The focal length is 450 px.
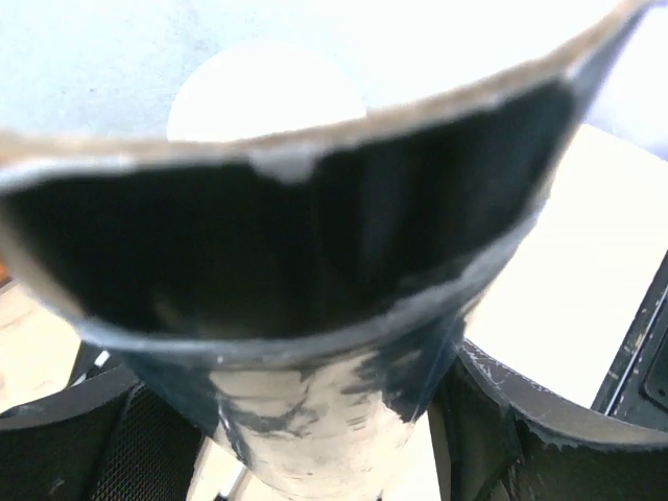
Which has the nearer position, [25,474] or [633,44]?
[25,474]

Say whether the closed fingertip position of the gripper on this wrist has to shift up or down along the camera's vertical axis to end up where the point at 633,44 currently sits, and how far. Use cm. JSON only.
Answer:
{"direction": "up", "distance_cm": 29.6}

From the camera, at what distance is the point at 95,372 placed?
15.66 inches

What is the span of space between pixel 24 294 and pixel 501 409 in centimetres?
50.6

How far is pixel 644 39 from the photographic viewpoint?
0.55 meters

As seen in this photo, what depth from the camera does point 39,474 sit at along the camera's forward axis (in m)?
0.06

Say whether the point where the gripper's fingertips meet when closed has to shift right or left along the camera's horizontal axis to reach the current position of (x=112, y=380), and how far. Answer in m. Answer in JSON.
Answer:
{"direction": "left", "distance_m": 0.044}

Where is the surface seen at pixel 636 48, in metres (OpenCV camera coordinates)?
(0.397, -0.265, 0.567)

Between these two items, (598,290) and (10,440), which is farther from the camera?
(598,290)

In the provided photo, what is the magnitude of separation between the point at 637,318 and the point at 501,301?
14.2 cm

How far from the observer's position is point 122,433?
84 millimetres

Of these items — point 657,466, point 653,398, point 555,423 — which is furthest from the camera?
point 653,398

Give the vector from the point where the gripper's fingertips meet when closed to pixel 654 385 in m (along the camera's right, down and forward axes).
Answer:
(0.299, 0.099, 0.250)

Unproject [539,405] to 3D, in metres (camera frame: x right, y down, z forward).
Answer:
(0.038, 0.029, 0.080)

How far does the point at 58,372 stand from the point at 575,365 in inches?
18.87

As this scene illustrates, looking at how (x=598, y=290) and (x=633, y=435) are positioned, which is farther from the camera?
(x=598, y=290)

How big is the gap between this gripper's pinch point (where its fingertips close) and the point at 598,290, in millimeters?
428

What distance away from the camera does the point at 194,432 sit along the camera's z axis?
12.2cm

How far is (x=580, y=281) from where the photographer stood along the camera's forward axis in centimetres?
47.3

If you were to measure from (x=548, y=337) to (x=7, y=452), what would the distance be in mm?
459

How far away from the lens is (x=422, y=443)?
0.38 meters

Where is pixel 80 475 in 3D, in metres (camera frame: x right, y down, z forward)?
(-0.040, 0.035, 0.071)

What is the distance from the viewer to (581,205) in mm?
536

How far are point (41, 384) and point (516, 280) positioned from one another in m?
0.47

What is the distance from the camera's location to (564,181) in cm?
55.9

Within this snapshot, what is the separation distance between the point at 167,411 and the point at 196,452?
3.1cm

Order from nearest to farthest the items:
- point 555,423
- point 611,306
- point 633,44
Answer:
point 555,423 < point 611,306 < point 633,44
